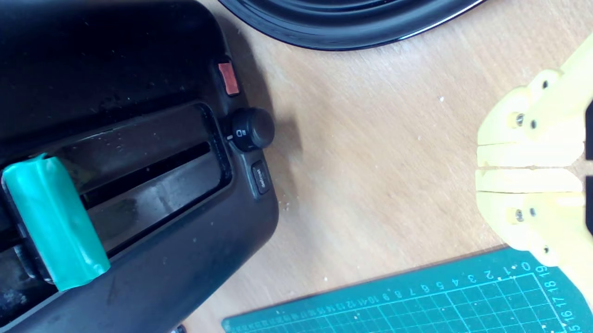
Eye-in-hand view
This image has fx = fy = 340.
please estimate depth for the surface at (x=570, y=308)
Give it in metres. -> About 0.264 m
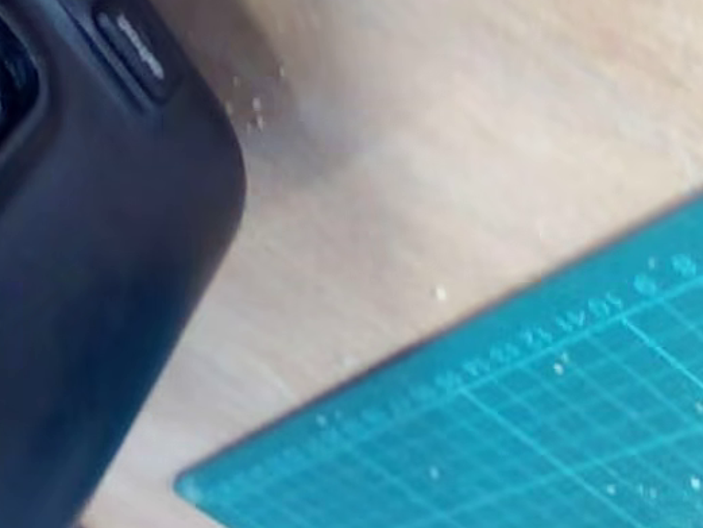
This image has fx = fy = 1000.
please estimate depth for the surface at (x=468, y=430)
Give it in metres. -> About 0.410 m
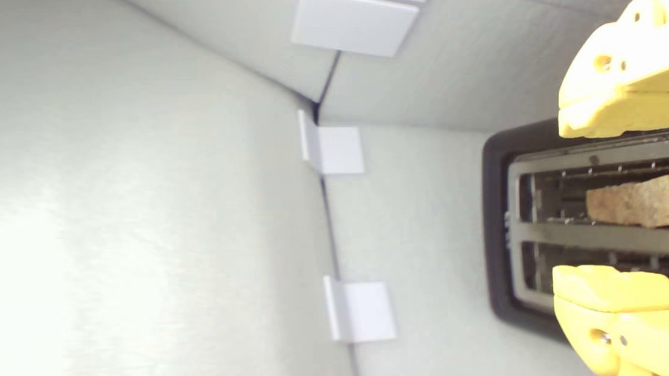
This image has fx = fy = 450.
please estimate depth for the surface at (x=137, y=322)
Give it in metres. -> About 0.326 m
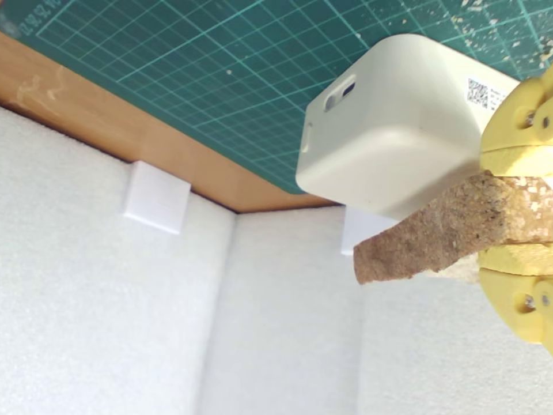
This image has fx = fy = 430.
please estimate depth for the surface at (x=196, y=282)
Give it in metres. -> About 0.529 m
